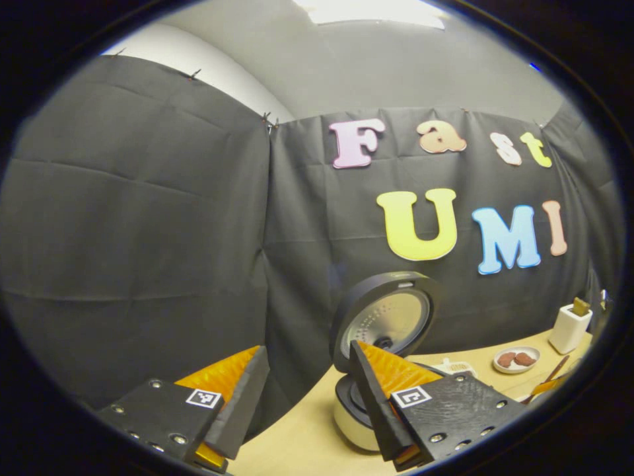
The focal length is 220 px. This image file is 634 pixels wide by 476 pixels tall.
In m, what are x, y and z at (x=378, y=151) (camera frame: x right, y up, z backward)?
(0.311, 0.494, -0.954)

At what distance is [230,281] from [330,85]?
2852 millimetres

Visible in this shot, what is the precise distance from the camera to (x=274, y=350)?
0.894 meters

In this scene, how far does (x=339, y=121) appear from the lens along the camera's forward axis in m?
1.072

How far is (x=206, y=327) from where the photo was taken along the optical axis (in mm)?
603

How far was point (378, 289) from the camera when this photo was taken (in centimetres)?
31.9

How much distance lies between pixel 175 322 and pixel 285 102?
130.07 inches

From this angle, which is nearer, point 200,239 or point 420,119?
point 200,239

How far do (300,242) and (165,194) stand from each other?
604 mm

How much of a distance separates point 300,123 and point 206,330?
4.359 feet

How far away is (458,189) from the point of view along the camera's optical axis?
31.24 inches

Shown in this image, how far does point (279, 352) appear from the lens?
2.923 ft

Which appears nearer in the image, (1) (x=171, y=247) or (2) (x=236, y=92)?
(1) (x=171, y=247)

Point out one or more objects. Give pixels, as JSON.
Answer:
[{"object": "cooker", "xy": [352, 417]}]

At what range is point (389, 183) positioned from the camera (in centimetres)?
89.4

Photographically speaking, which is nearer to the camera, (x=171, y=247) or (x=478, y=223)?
(x=171, y=247)

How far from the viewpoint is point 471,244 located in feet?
2.395

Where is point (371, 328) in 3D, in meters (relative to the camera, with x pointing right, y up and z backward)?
(0.107, -0.199, -0.364)
